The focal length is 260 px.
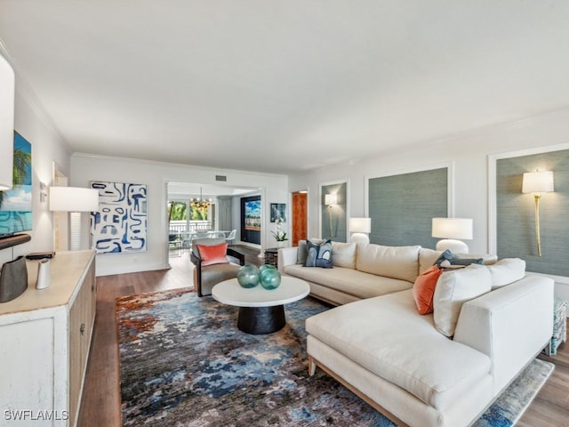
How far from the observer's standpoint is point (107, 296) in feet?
13.1

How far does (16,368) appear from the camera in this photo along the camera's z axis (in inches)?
45.9

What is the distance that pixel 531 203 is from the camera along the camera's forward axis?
3.40m

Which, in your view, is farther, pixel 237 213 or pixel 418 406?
pixel 237 213

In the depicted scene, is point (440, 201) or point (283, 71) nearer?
point (283, 71)

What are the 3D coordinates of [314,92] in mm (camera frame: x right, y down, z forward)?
(296, -1204, 2613)

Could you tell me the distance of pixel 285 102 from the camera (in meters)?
2.85

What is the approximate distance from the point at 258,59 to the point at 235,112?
1.11 metres

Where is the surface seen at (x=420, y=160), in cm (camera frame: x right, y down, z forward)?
(241, -94, 468)

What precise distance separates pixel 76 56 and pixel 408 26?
2.44 metres

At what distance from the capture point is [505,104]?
2.95 m

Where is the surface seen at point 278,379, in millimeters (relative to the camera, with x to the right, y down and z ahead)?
(-43, 1242, 1973)

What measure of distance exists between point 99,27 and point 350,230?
480 centimetres

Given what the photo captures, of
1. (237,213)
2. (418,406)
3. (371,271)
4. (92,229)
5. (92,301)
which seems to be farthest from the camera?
(237,213)

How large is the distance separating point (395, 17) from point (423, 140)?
310cm

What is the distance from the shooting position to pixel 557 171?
320cm

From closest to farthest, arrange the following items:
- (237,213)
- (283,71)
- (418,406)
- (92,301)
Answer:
(418,406) < (283,71) < (92,301) < (237,213)

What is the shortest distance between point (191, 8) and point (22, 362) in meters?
2.02

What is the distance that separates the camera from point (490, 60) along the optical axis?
2.10 m

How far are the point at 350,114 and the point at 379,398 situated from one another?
2848 mm

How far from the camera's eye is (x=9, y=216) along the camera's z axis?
6.27 feet

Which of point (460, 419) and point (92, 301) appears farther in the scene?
point (92, 301)

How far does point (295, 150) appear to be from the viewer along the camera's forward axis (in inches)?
196
